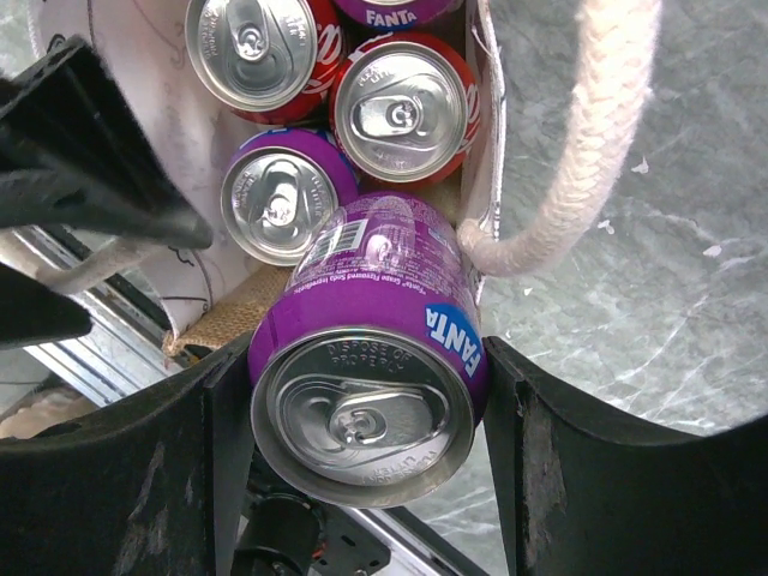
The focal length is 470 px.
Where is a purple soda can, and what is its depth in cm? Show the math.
Location: (369, 365)
Edges: (248, 357), (482, 343)
Apparent size = √((482 − 248)² + (357 − 343)²) = 234 px
Real size ≈ 5.8 cm
Distance = focal length × real size / apparent size = 470 × 5.8 / 234 = 11.6 cm
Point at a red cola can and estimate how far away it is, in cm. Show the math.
Location: (268, 57)
Edges: (192, 62), (341, 62)
Apparent size = 341 − 192 = 149 px
Real size ≈ 6.0 cm
Distance = focal length × real size / apparent size = 470 × 6.0 / 149 = 18.9 cm
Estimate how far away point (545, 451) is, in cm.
8.7
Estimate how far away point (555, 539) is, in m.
0.082
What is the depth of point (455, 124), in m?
0.189
